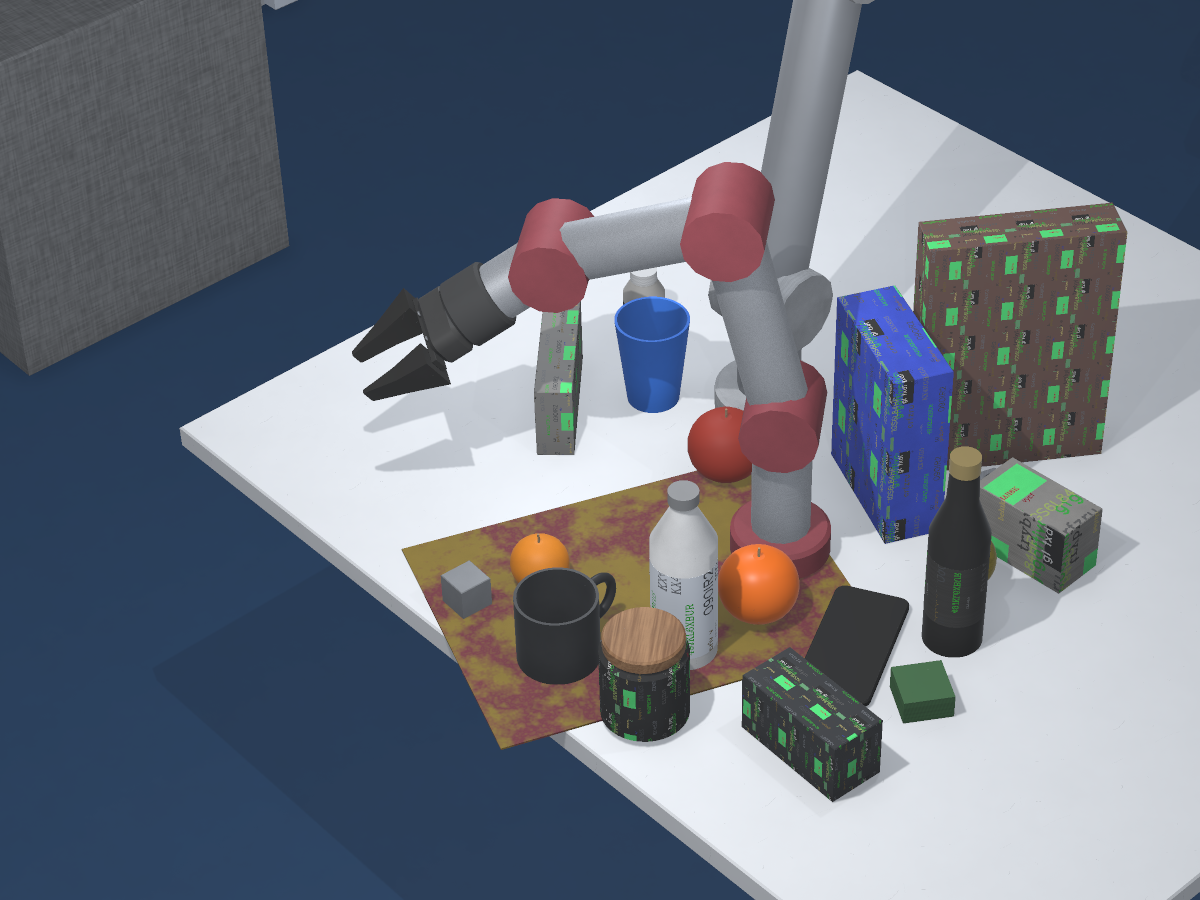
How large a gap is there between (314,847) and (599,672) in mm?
1255

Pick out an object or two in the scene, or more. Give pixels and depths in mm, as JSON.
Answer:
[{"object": "phone", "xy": [857, 639], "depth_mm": 2717}, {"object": "mug", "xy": [559, 623], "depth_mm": 2642}]

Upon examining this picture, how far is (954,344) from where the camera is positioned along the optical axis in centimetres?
282.2

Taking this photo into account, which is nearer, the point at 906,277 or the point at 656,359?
the point at 656,359

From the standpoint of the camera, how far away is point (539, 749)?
389.0 centimetres

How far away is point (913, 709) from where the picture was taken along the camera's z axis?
103.57 inches

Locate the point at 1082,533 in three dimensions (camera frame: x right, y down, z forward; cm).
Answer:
(48.0, 8.3, 275.1)

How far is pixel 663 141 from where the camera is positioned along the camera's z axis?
16.687 feet

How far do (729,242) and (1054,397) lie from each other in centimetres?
50.8

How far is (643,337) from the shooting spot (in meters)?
3.025

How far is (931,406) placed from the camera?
2.741 meters

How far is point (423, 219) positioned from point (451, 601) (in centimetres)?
221.9

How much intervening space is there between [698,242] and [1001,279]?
384mm

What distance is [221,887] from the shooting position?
370.5 cm

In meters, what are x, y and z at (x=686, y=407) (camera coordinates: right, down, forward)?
(0.095, -0.046, 3.023)

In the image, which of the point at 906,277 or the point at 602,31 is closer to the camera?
the point at 906,277

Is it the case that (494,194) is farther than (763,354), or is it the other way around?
(494,194)

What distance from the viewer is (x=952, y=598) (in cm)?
266.0
